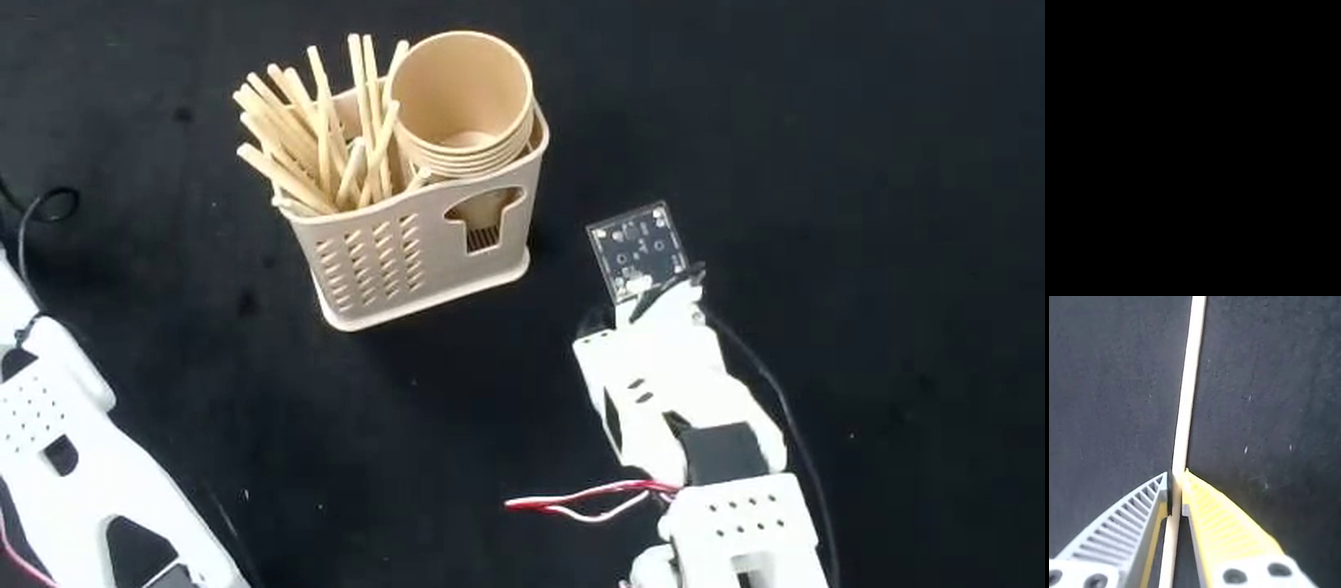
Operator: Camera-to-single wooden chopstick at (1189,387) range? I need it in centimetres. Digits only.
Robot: 13.6
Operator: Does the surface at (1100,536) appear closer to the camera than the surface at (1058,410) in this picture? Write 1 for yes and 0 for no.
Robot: 1
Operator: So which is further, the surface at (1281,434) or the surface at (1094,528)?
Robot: surface at (1281,434)
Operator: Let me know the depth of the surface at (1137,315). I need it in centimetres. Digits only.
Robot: 14.1
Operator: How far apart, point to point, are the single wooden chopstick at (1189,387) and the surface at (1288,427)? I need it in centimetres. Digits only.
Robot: 5.0
